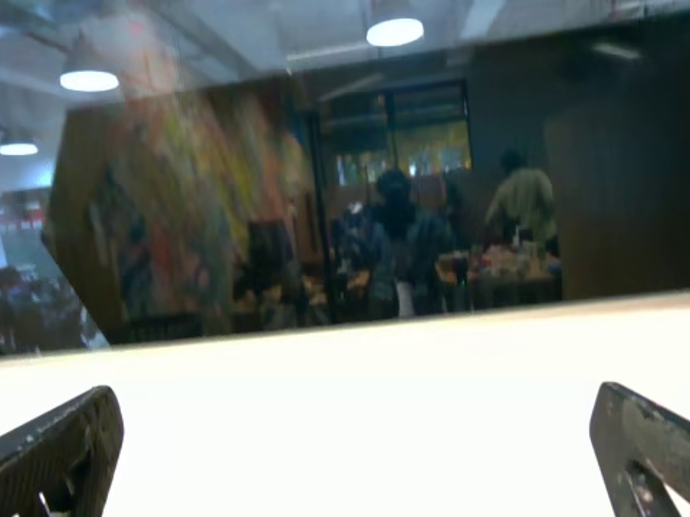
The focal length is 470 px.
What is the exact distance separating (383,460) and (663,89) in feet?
2.351

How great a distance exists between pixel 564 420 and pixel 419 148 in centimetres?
47.7

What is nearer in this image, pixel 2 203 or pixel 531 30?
pixel 531 30

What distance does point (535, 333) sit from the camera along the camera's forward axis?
27.46 inches

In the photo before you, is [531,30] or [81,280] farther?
[81,280]

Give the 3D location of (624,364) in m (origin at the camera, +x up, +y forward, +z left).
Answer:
(-0.158, 0.688, -0.418)

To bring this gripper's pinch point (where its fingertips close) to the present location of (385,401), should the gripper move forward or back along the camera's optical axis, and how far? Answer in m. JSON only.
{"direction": "forward", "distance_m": 0.631}

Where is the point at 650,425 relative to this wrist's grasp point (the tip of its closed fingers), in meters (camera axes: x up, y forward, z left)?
(0.007, -0.020, -0.049)

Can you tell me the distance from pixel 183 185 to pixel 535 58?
598 mm

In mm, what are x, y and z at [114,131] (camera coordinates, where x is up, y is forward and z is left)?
(212, 777, 384)

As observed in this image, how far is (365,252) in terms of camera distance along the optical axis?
768 millimetres

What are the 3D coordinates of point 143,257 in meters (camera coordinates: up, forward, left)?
(0.001, 0.799, 0.345)

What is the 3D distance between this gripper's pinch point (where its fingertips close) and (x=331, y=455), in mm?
717

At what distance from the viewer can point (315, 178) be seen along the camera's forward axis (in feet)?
2.500

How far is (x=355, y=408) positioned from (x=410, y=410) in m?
0.085

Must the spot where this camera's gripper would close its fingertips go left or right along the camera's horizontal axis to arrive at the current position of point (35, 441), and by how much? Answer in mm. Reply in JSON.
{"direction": "left", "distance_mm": 49}

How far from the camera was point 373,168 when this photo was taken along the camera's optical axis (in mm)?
752

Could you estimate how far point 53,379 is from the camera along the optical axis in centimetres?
79.6

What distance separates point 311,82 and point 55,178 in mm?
465

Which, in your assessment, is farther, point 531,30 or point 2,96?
point 2,96

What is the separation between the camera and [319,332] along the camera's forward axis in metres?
0.759

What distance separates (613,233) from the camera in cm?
71.9

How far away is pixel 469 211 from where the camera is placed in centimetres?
74.4

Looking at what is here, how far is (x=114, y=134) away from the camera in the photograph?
0.778m

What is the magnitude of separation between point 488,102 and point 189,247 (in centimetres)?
54.1
